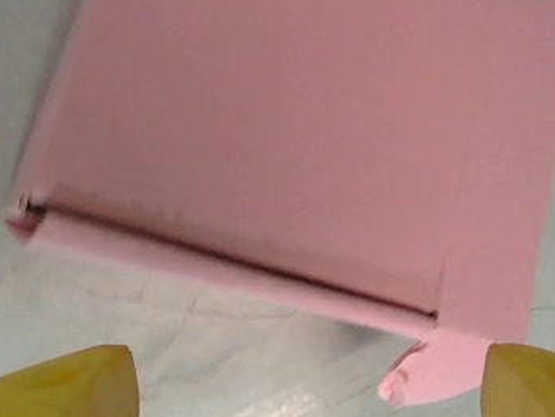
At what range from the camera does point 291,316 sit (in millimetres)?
188

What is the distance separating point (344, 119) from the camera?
5.66 inches

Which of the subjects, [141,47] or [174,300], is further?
[174,300]

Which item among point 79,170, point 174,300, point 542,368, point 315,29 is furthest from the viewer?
point 174,300

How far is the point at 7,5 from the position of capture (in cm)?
14.6

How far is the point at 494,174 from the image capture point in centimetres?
17.1

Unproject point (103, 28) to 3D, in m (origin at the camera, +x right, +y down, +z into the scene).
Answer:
(-0.033, -0.034, 0.116)

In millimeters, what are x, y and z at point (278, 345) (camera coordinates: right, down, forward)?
(0, 39, 186)

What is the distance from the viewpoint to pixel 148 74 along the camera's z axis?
4.75 inches

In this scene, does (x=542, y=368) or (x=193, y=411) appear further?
(x=193, y=411)

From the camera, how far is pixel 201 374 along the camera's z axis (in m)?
0.175

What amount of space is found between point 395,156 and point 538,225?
0.059 m

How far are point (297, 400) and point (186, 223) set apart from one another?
0.285ft

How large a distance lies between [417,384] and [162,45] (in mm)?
117

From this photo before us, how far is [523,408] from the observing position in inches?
3.12

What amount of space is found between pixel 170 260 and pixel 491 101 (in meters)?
0.099

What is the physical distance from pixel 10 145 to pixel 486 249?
0.124 meters

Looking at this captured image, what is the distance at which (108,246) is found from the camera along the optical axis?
0.388ft

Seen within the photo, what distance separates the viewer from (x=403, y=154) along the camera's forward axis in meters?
0.153

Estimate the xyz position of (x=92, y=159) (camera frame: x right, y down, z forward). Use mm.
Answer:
(-34, -9, 116)

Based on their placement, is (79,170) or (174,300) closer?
(79,170)

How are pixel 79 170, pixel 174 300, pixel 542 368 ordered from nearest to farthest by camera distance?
pixel 542 368, pixel 79 170, pixel 174 300

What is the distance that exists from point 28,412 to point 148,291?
0.093 m
